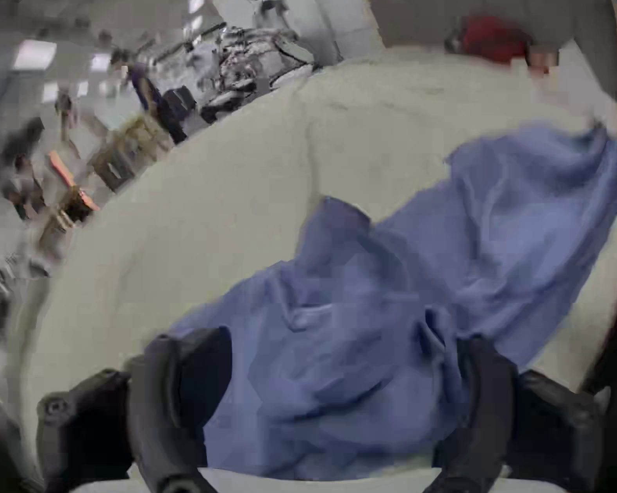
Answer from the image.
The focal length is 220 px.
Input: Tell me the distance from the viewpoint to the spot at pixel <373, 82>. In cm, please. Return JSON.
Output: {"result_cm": 37.9}
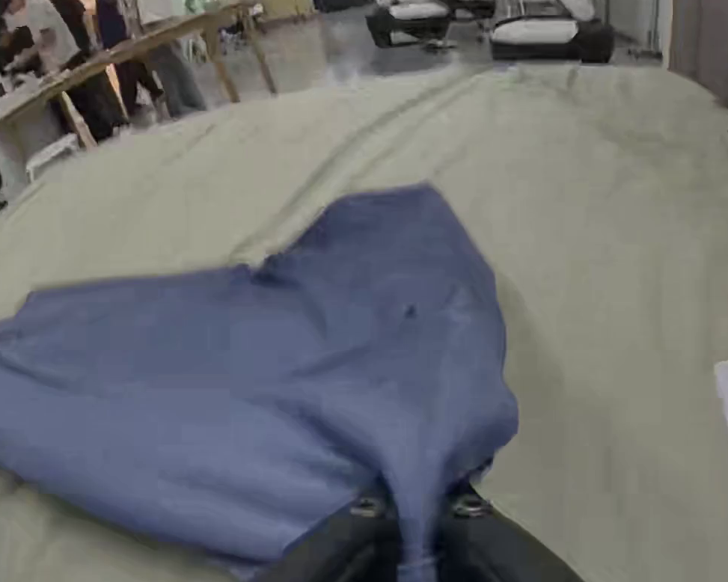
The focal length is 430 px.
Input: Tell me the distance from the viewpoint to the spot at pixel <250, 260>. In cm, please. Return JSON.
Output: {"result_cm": 46.7}
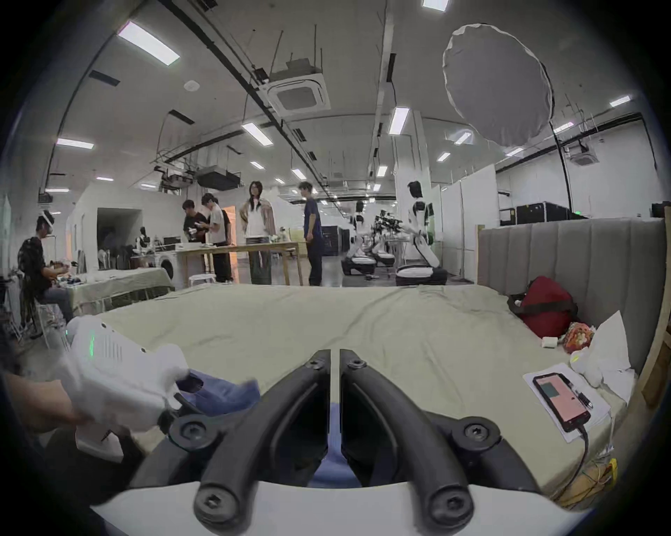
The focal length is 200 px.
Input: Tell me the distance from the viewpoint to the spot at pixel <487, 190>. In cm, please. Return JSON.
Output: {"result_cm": 208.2}
